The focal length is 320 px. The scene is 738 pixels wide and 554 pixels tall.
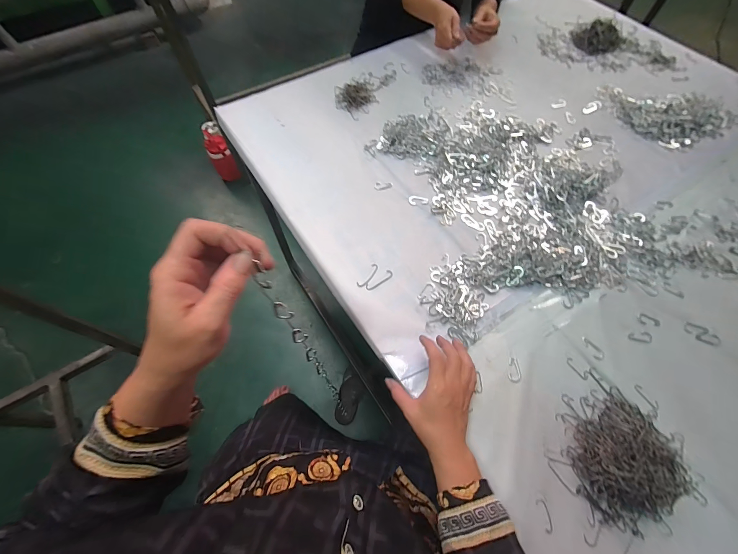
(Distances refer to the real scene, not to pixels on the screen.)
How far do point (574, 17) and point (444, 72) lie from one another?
0.53 m

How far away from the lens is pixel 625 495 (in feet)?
1.30

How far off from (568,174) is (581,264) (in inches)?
8.35

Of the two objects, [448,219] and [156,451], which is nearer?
[156,451]

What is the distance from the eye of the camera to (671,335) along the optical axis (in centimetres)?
51.1

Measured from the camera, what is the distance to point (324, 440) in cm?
53.8

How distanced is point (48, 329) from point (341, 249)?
5.772 ft

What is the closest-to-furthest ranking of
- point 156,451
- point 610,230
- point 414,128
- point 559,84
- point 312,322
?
point 156,451 → point 610,230 → point 414,128 → point 559,84 → point 312,322

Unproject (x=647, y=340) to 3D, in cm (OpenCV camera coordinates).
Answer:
(44.5, 10.1, 50.6)

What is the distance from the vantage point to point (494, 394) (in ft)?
1.52

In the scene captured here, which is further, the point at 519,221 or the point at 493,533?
the point at 519,221

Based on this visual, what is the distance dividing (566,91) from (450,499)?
950 millimetres

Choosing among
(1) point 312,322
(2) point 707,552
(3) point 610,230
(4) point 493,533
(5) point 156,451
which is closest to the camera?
(5) point 156,451

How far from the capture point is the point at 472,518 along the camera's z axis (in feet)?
1.12

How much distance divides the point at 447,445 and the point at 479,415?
0.10 meters

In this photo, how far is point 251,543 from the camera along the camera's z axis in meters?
0.24

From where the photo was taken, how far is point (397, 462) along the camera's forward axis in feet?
1.73

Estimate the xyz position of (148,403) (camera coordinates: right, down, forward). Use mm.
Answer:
(-164, 94, 234)

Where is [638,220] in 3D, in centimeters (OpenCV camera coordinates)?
(52.3, -11.0, 61.5)

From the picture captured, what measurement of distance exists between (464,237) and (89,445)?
56.2 cm

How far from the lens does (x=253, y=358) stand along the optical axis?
1.21 meters

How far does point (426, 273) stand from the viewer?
1.833 ft

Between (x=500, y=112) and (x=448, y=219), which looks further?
(x=500, y=112)
